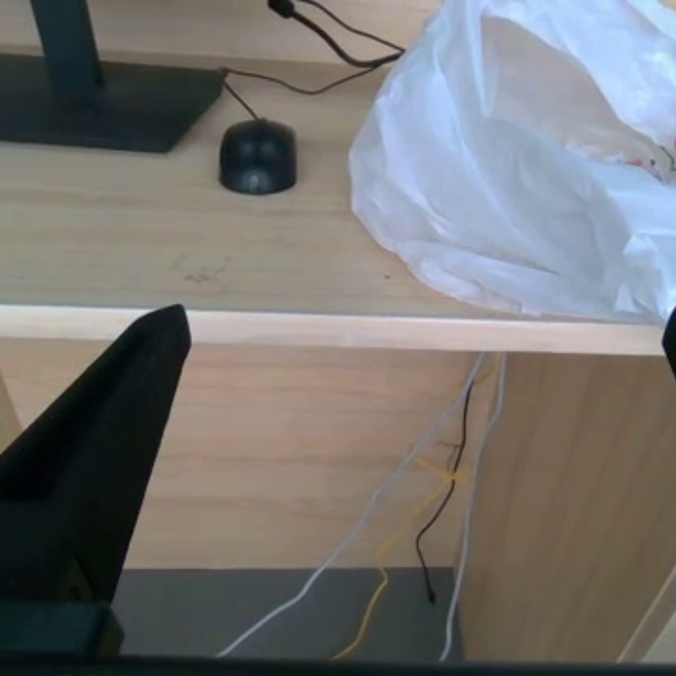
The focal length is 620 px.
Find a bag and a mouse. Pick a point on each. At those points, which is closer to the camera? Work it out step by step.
Bag: at (584, 186), depth ≈ 23.9 cm
Mouse: at (260, 171), depth ≈ 40.4 cm
Depths: 23.9 < 40.4
Answer: bag
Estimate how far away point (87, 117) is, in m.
0.471
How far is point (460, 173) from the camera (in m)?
0.311
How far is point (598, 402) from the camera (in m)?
0.616
